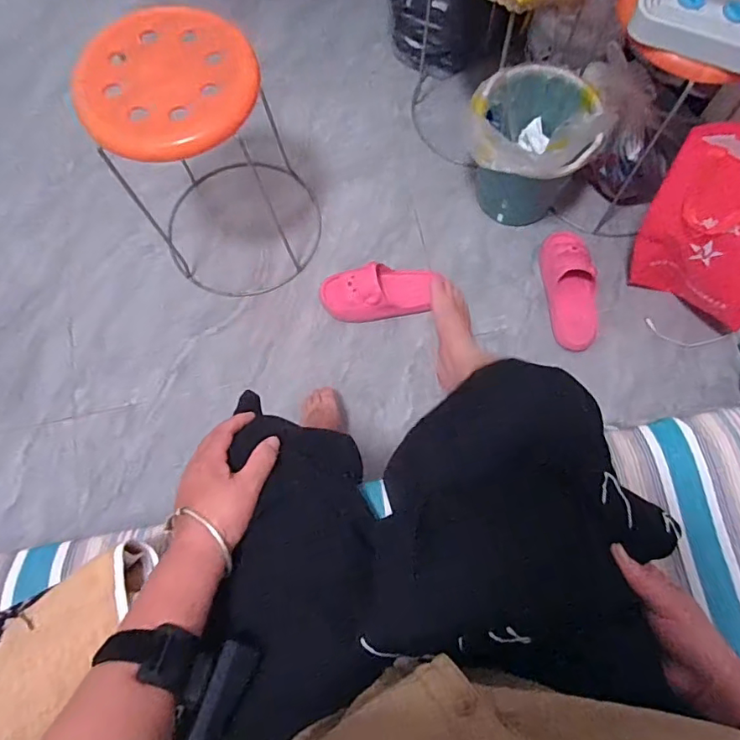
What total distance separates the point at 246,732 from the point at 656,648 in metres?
0.30

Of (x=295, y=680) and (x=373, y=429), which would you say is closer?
(x=295, y=680)

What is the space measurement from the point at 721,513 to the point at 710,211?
613mm

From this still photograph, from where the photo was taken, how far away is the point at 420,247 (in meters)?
1.19

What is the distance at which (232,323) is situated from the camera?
114.2 centimetres

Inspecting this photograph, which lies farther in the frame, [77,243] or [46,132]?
[46,132]

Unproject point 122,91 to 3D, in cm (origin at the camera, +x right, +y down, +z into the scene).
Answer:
(-37.4, -42.5, 80.7)

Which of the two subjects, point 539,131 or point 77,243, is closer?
point 539,131

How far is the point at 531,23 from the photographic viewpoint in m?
1.28

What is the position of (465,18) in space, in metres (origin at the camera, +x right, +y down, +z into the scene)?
(0.236, -0.861, 1.243)

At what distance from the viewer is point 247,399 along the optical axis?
2.054 feet

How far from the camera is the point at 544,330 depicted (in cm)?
108.5

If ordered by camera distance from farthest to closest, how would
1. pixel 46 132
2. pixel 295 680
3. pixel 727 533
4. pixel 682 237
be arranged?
pixel 46 132, pixel 682 237, pixel 727 533, pixel 295 680

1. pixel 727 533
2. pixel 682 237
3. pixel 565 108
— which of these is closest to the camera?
pixel 727 533

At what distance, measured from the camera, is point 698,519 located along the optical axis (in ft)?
1.63

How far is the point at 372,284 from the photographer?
1075 mm

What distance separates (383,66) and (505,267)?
0.68 metres

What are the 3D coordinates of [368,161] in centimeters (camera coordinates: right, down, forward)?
(-0.1, -51.1, 125.5)

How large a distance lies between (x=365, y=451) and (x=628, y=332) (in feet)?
2.01

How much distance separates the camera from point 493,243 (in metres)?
1.19

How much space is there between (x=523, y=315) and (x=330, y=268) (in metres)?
0.44

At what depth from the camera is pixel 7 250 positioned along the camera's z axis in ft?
4.17

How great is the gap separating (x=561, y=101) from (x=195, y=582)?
1118mm
